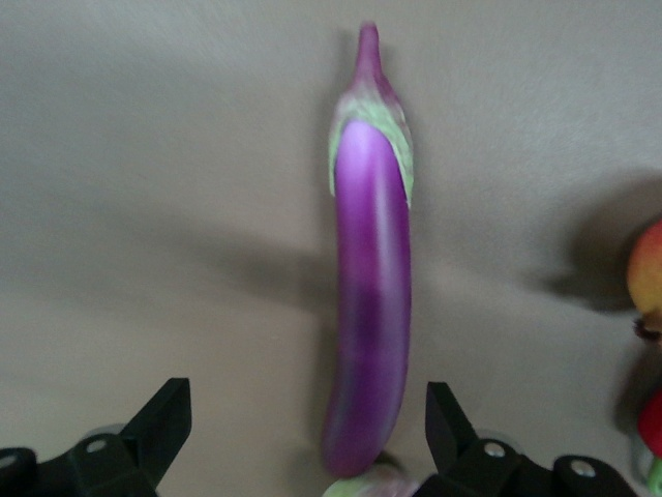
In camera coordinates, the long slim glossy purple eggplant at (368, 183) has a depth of 17 centimeters.
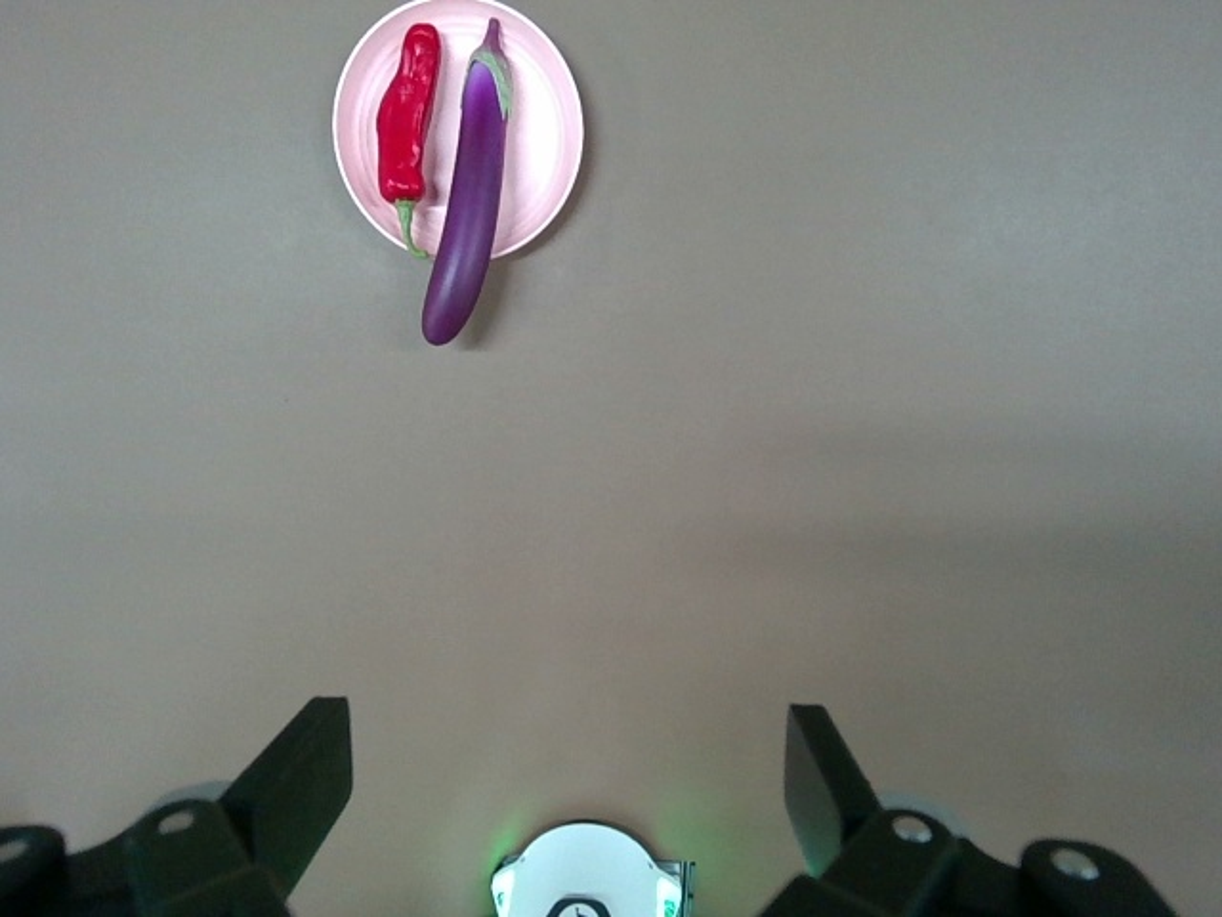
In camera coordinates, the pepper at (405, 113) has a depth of 57 centimeters.
